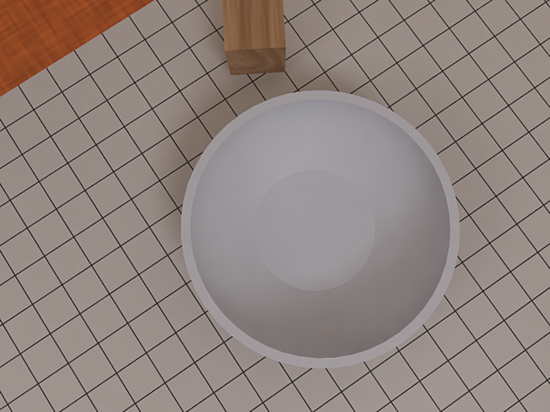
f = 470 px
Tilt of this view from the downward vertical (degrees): 7
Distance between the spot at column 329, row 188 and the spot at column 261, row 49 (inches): 3.4
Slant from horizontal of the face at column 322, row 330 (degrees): 43
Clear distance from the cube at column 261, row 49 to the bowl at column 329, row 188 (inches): 1.1
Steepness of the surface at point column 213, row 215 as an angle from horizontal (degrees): 48
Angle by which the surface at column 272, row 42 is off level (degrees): 0
